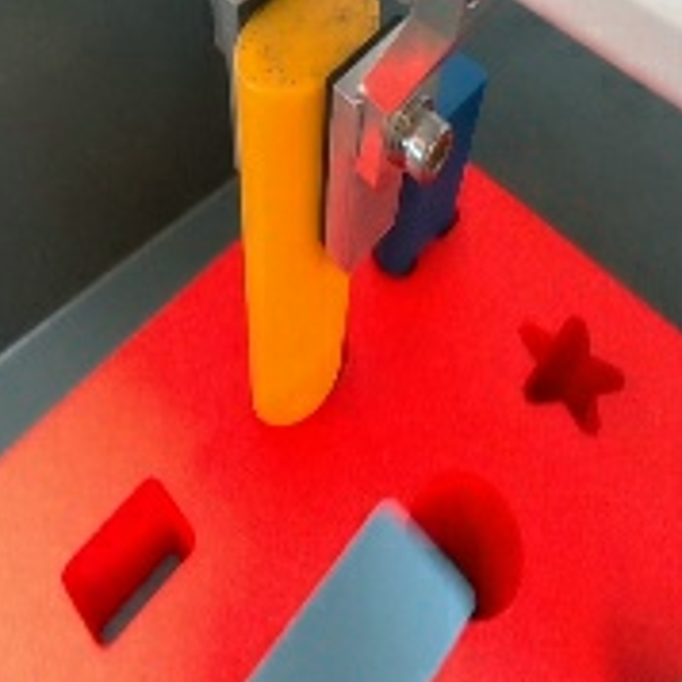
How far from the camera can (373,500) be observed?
0.631 ft

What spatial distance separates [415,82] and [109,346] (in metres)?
0.199

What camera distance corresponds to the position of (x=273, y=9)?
0.122 m

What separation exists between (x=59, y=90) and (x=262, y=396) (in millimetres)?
138

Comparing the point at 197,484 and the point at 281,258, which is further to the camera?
the point at 197,484

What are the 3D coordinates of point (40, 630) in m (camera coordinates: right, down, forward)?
(-0.085, 0.062, 0.164)

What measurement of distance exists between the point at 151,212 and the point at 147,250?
0.047 ft

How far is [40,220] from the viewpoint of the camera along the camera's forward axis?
24.9 cm

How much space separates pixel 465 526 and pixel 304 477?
2.40 inches

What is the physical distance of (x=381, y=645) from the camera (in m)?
0.074

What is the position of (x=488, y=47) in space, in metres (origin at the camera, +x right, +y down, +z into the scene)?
(0.074, -0.111, 0.303)

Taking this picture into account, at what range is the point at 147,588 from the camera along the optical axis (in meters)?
0.218

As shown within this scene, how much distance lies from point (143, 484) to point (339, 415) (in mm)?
66

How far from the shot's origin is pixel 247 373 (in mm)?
208

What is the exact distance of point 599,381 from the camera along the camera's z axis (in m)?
0.228

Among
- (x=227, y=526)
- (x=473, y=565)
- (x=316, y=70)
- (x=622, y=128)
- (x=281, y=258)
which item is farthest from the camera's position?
(x=622, y=128)

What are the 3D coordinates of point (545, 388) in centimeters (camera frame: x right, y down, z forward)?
(7.9, 1.4, 24.3)

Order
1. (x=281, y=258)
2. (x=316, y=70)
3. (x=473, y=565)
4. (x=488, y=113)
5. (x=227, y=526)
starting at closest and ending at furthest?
(x=316, y=70)
(x=281, y=258)
(x=227, y=526)
(x=473, y=565)
(x=488, y=113)

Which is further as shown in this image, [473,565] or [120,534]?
[473,565]

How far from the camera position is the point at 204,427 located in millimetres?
197

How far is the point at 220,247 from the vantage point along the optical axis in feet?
0.967

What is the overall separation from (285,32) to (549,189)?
20.5 centimetres

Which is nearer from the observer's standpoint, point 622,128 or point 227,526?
point 227,526
